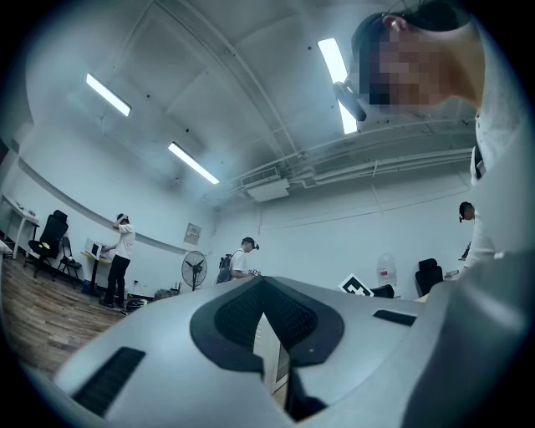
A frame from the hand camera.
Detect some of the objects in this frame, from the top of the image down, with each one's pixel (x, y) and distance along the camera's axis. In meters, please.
- ceiling light: [173, 147]; 1.768 m
- white air conditioner: [272, 174]; 2.444 m
- white air conditioner: [277, 189]; 2.749 m
- black standing fan: [194, 269]; 2.467 m
- dark backpack: [225, 273]; 1.532 m

